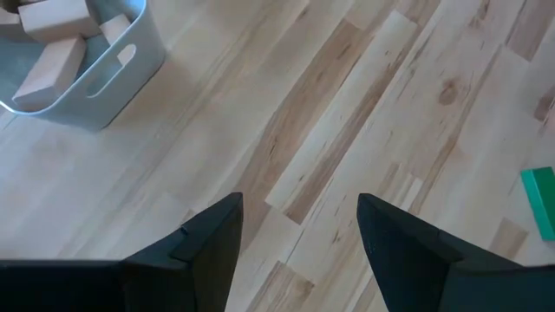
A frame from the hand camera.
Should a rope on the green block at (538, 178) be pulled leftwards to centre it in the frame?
yes
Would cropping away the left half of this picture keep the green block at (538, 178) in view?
yes
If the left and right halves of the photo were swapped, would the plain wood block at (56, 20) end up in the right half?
yes
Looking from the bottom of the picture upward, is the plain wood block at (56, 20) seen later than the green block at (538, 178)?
yes
